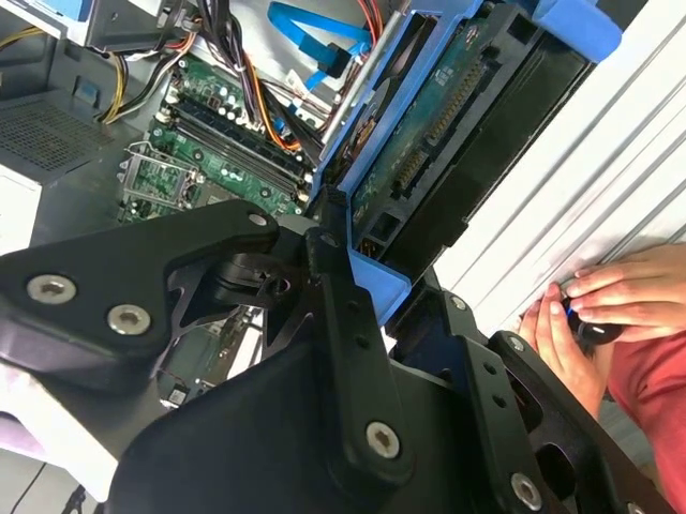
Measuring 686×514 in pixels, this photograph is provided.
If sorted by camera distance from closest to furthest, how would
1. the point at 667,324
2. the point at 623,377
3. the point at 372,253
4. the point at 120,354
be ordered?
the point at 120,354, the point at 372,253, the point at 667,324, the point at 623,377

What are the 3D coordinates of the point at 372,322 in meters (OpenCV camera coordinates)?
(0.007, 0.015, 0.090)

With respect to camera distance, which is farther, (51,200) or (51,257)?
(51,200)

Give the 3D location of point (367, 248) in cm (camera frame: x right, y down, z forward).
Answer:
(0.8, -0.1, 13.3)

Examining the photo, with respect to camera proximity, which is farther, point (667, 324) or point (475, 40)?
point (667, 324)

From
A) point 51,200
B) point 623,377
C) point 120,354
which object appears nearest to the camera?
point 120,354

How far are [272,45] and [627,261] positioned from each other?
1.380 ft

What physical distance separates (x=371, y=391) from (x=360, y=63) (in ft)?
0.97

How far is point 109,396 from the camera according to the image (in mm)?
67

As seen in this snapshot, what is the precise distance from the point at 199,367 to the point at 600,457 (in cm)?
39.6

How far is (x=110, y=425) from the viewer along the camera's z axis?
0.06 metres

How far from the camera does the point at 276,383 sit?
2.94 inches

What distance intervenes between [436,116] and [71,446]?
0.11 meters

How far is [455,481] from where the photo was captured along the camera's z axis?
73 millimetres

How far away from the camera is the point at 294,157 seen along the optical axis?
0.41m

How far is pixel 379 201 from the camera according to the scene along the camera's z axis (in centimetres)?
13.0

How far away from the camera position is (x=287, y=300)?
0.11 metres

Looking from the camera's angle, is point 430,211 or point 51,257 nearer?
point 51,257

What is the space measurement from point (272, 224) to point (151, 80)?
355 mm

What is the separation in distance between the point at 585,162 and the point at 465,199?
37.1cm

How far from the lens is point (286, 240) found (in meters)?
0.12

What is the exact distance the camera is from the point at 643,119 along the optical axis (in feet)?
1.29

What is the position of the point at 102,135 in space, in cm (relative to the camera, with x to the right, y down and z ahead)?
(-22.0, -10.9, 38.7)
